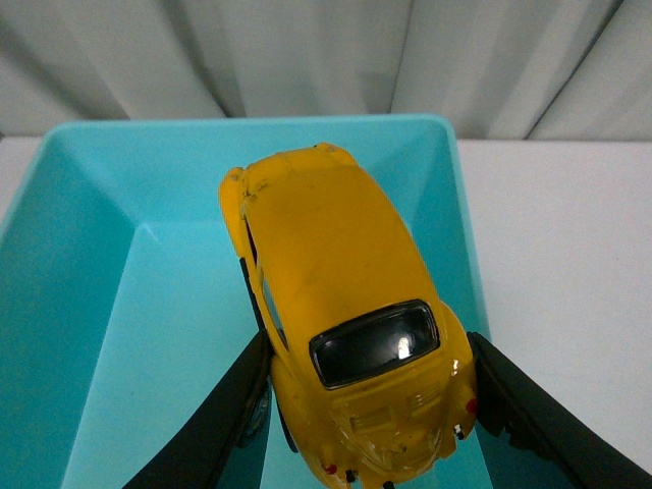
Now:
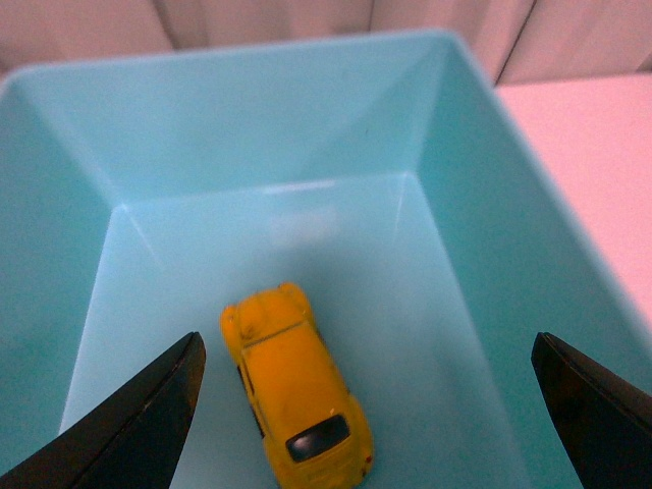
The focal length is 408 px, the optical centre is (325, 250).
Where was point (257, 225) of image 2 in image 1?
hidden
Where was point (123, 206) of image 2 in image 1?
[146, 225]
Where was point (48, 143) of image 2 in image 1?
[80, 183]
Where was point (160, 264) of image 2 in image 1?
[169, 290]
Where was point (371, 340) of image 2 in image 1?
hidden
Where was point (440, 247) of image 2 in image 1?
hidden
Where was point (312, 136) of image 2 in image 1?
hidden
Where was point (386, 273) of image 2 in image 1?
hidden
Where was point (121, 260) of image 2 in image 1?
[138, 281]
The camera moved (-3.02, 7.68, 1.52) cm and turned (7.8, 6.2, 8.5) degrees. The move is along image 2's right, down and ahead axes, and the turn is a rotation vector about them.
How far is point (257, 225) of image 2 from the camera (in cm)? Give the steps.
In image 1: hidden, so can't triangulate
Depth by eye ~ 27.0 cm
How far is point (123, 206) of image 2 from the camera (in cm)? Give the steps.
In image 1: (146, 225)
Lens distortion: small
With the camera's turn undone = (146, 225) rotated by (-7.8, -6.2, -8.5) degrees = (92, 313)
Parallax in y = 313 - 206 = 107 px
Pixels from centre = 313 - 250 = 63 px
Depth = (focal length * move down - pixels from centre * move ahead) / parallax = (408 * 7.68 - 63 * 1.52) / 107 = (3133.44 - 95.76) / 107 = 3037.68 / 107 = 28.4 cm
